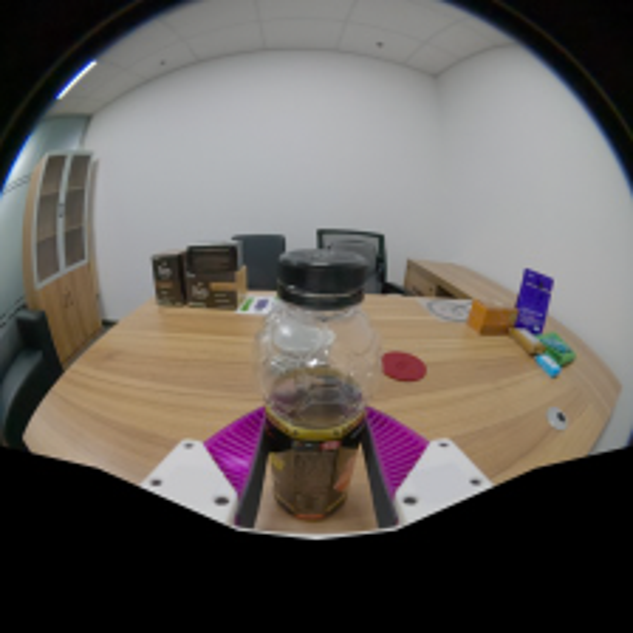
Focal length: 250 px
Prompt: Is it the case that the black lid seen at (323, 275) is closer to the camera than the spot at pixel (332, 187)?
Response: yes

Prompt: Is the spot at pixel (292, 148) more distant from the camera than 3 m?
Response: no

Prompt: Tell me the distance between the spot at pixel (363, 495) and the black lid seen at (323, 275). In meters, please.
Response: 0.232 m

Prompt: How much farther into the scene does the spot at pixel (185, 162) lie than the spot at pixel (512, 250) in meters?
Response: 0.388 m

Prompt: What depth would a depth sensor at the camera report for the wooden table seen at (170, 368) in meters?
Response: 0.366 m

Prompt: So how far away from us is the spot at pixel (309, 247) in this picture in meters?
Response: 1.739 m

Prompt: From where this photo was taken, how far away is the spot at pixel (363, 495) in meters?
Response: 0.199 m

Prompt: How much distance lies between the wooden table seen at (170, 368) and the spot at pixel (450, 346), point to point in meters?
Response: 0.565 m

